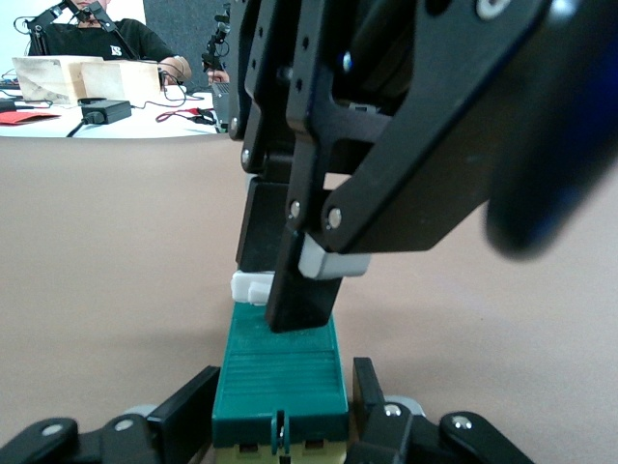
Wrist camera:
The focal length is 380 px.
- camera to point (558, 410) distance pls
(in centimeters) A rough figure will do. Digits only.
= 15
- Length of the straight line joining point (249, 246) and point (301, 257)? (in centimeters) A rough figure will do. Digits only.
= 4
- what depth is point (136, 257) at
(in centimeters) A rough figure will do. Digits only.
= 25
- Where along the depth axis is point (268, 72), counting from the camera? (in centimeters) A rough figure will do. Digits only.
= 12
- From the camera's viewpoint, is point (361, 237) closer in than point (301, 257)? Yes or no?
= Yes.
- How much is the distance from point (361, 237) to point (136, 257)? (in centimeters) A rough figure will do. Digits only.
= 20
